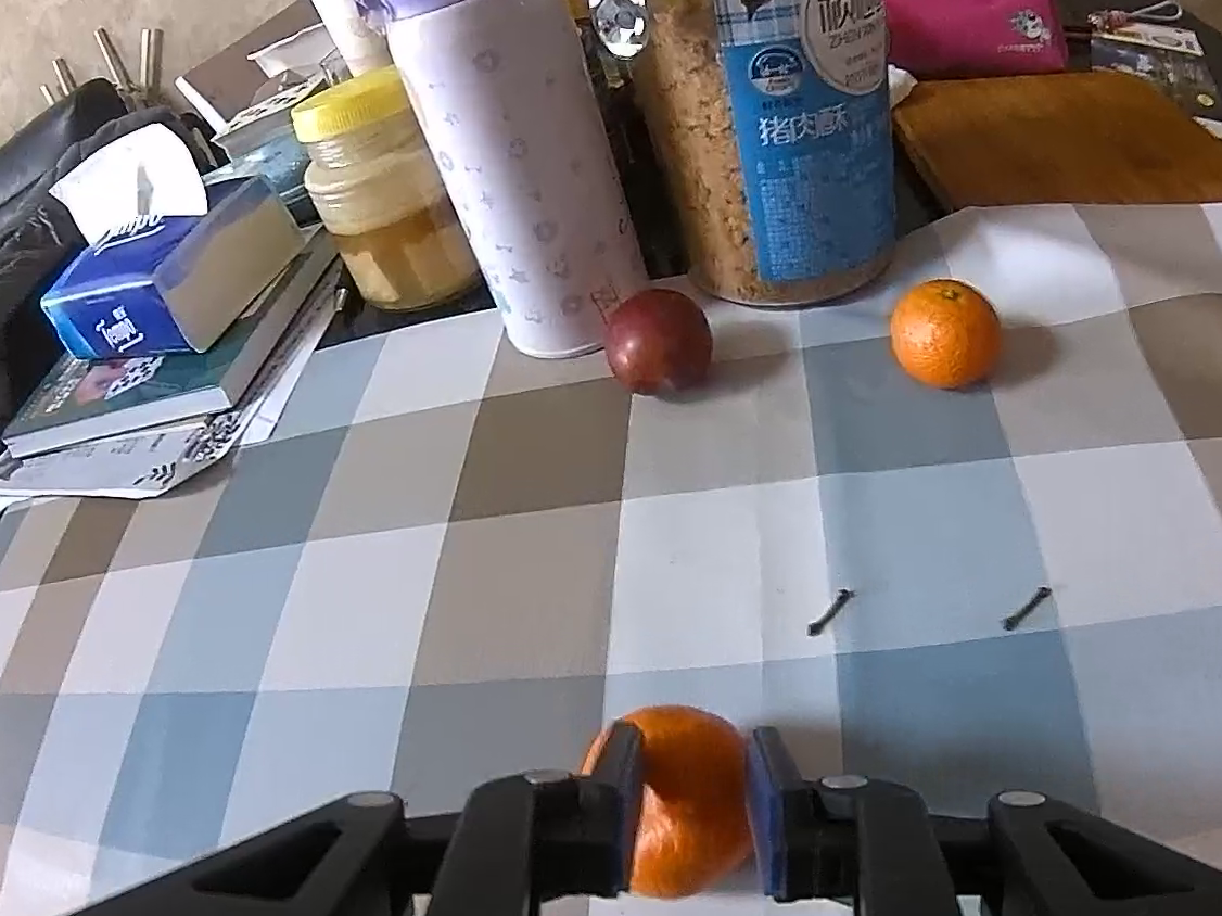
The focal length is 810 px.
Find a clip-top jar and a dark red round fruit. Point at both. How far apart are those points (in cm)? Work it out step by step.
Clip-top jar: pixel (786, 106), depth ~ 23.4 cm
Dark red round fruit: pixel (659, 339), depth ~ 26.8 cm
Difference in the image plane ~ 8.3 cm
Depth difference = 26.8 - 23.4 = 3.4 cm
Distance = sqrt(difference in the image plane**2 + depth difference**2) = sqrt(8.3**2 + 3.4**2) = 9.0 cm
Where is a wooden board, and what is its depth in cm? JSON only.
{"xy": [1056, 132], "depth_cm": 33.4}
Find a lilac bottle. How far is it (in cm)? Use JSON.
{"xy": [516, 139], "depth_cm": 24.2}
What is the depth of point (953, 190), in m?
0.315
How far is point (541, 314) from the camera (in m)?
0.297
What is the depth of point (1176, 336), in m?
0.254
